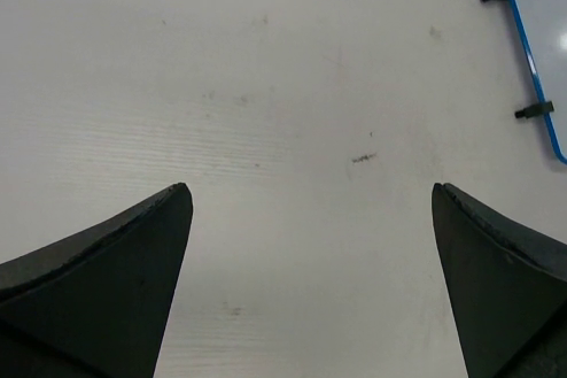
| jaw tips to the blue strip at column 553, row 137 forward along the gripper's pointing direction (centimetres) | 25.0 |
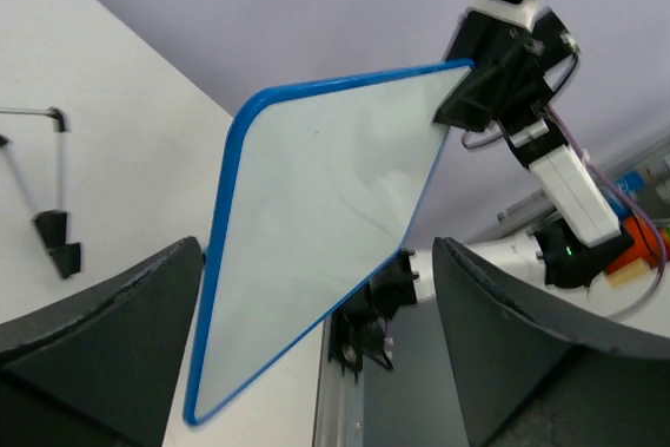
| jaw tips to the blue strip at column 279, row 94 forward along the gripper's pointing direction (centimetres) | 8.8 |
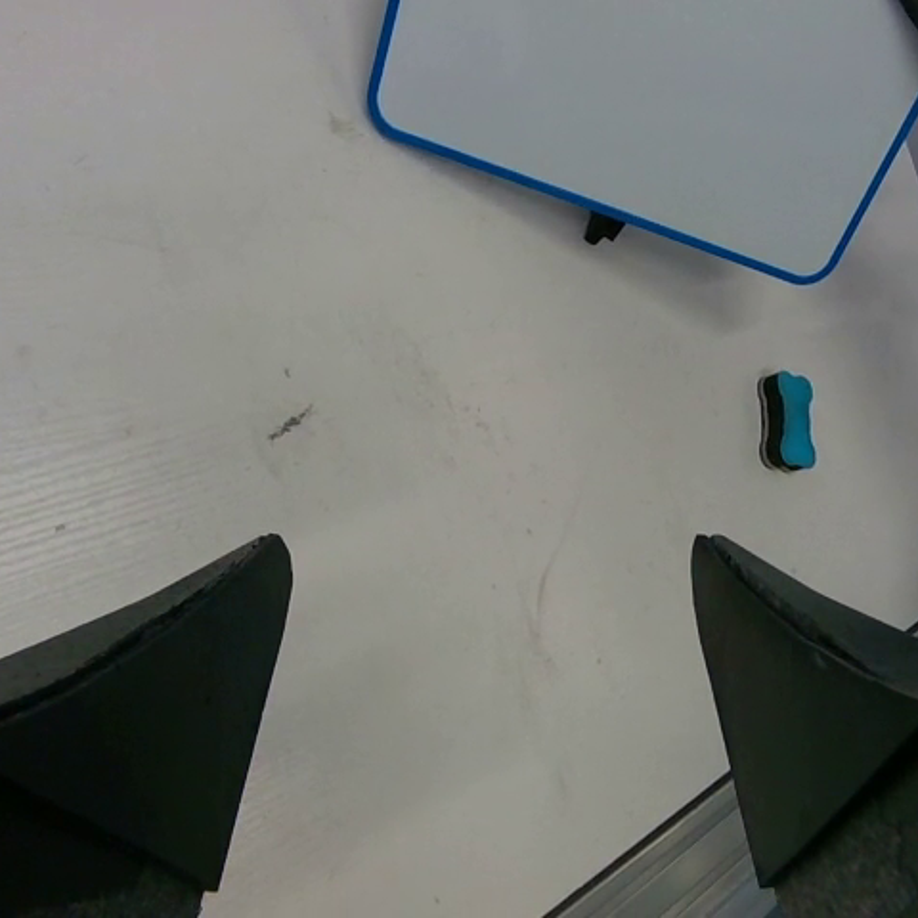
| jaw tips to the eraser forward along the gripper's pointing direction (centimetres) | 27.8 |
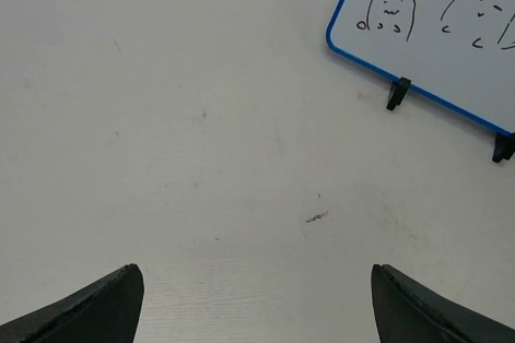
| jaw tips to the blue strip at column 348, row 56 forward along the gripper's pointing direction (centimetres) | 39.7 |
